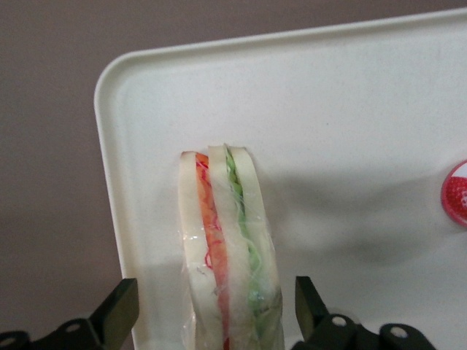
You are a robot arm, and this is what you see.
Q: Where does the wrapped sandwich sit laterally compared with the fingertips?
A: right by 9 mm
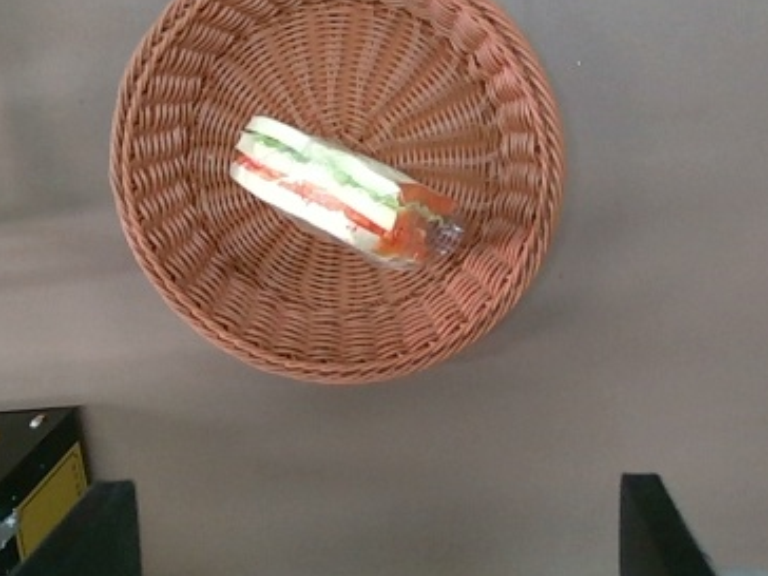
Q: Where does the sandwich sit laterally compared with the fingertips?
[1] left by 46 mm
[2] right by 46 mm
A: 1
